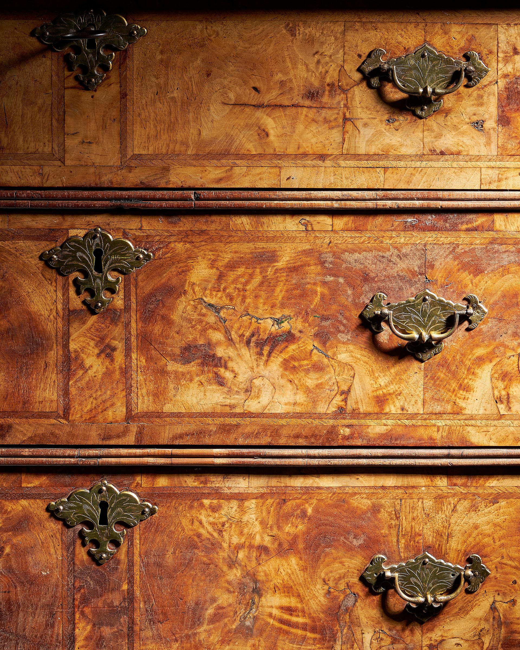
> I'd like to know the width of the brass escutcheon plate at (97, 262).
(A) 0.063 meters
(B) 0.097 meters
B
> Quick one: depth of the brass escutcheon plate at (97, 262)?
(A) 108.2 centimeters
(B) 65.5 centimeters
B
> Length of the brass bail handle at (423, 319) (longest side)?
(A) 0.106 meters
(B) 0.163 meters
A
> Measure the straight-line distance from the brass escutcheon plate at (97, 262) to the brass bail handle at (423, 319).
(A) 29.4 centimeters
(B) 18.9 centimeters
A
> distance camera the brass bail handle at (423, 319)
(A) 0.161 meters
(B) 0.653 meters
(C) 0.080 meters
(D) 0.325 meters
B
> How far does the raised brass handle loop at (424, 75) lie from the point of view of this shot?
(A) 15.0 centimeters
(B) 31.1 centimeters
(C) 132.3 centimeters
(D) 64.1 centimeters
D
